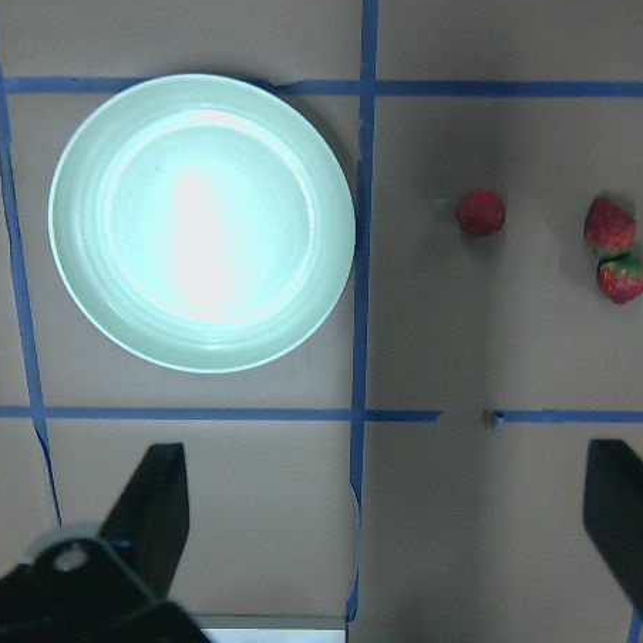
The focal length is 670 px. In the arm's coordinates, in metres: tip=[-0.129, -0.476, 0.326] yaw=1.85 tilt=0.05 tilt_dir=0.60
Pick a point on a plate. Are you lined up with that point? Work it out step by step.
Plate: pixel (201, 212)
Where the gripper would land: (357, 243)
Offset right in the picture ≈ -0.103 m
Offset up in the picture ≈ 0.023 m
Picture right, in the arm's axes = (cos(yaw), sin(yaw)) = (cos(1.85), sin(1.85)) = (-0.276, 0.961)
Picture up, in the arm's axes = (-sin(yaw), cos(yaw)) = (-0.961, -0.276)
Move = offset right · picture right + offset up · picture up = -0.103 · (-0.276, 0.961) + 0.023 · (-0.961, -0.276) = (0.006, -0.105) m
Goal = tip + move = (-0.129, -0.476) + (0.006, -0.105) = (-0.123, -0.581) m
Distance to move = √(0.006² + (-0.105)²) = 0.105 m
Lined up (within 0.02 m)? 0.105 ≥ 0.02, so no
